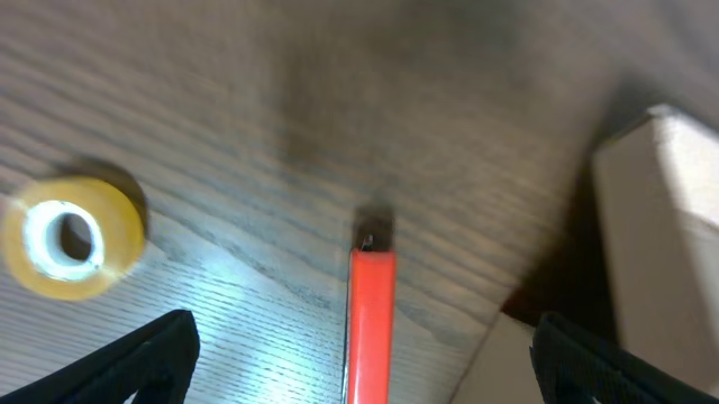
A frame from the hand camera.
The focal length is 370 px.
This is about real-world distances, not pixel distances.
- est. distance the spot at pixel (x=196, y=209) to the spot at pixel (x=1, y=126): 9.5 cm
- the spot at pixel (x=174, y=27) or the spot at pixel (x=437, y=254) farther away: The spot at pixel (x=437, y=254)
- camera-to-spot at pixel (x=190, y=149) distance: 18.4 cm
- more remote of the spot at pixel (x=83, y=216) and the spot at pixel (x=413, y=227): The spot at pixel (x=413, y=227)
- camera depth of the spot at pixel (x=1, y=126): 17.1 cm
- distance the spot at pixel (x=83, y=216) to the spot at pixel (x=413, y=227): 16.3 cm
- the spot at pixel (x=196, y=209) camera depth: 18.9 cm
